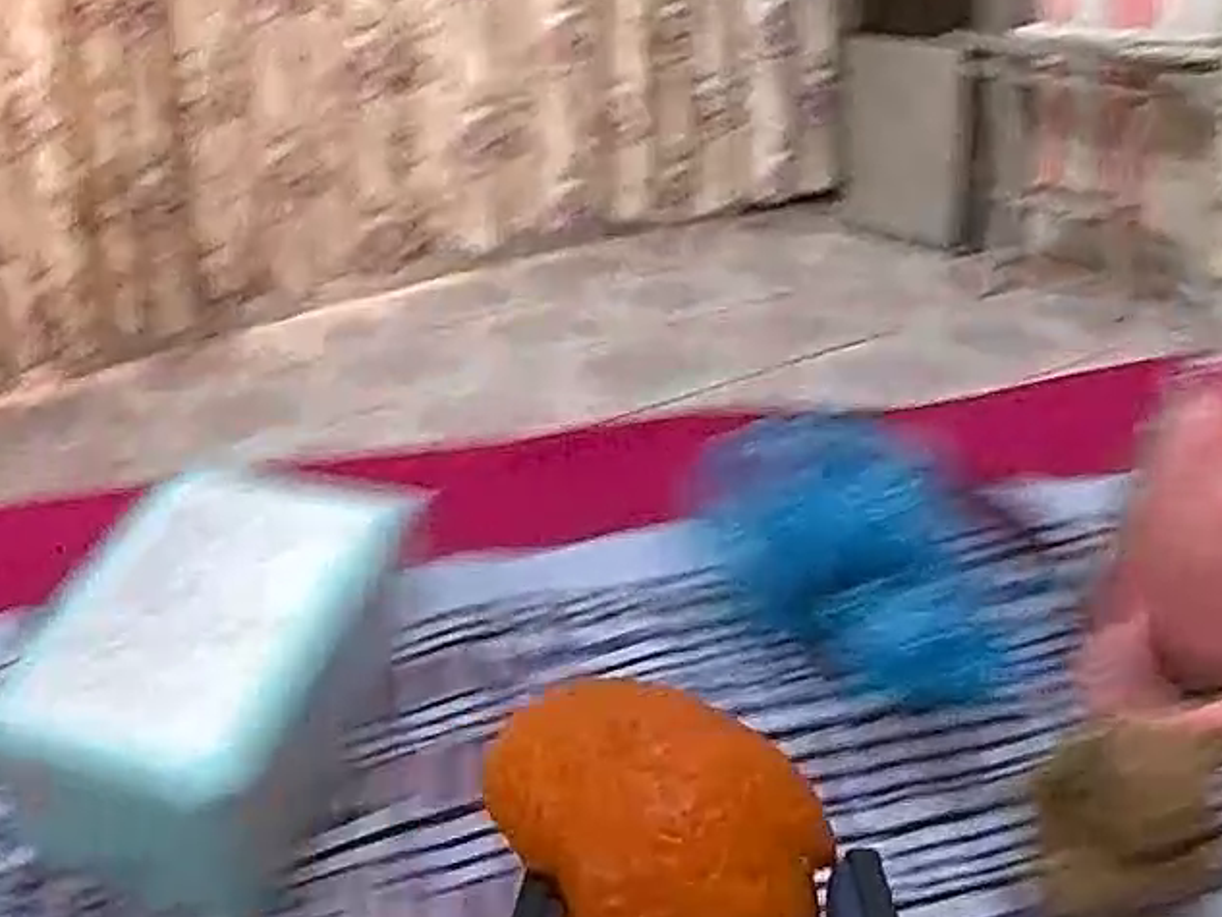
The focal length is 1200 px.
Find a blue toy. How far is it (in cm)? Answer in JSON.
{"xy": [865, 568], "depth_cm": 28.5}
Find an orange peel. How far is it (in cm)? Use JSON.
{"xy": [672, 916], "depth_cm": 10.7}
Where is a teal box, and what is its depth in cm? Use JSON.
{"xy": [199, 703], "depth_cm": 22.9}
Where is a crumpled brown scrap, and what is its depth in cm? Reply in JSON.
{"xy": [1126, 809], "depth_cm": 22.9}
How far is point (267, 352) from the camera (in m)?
2.112
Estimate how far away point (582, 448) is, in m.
0.391
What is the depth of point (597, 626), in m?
0.321
